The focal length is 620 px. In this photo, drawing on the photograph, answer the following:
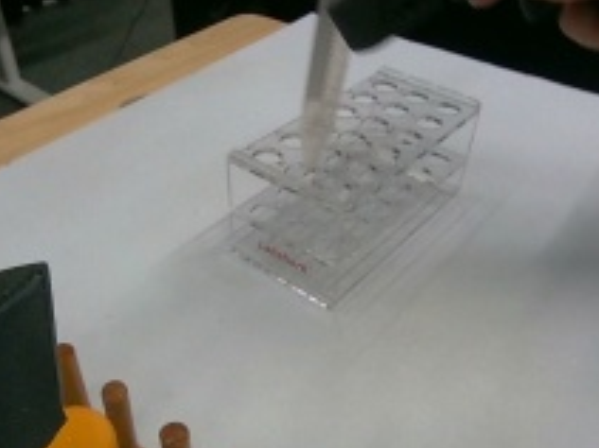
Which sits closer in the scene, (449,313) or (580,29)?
(580,29)

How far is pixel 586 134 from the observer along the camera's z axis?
0.522 metres

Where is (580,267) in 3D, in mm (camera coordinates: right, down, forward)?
(178, 28, 391)

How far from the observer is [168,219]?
0.416m

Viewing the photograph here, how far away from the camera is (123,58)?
6.752 ft

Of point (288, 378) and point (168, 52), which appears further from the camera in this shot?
point (168, 52)

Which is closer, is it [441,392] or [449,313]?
[441,392]

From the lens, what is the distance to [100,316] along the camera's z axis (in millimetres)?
344

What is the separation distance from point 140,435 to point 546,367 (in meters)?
0.213

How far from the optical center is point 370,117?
39.2 centimetres

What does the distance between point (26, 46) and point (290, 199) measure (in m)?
2.079

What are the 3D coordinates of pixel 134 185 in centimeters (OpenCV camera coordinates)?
(-11.8, -2.7, 44.4)

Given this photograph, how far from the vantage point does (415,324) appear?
348 mm

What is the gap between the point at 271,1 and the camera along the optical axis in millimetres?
1554

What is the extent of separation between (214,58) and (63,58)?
1.586 metres

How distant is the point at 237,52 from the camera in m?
0.627

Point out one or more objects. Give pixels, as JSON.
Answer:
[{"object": "clear plastic rack", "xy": [350, 182]}]

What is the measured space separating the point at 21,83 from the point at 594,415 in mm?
1854
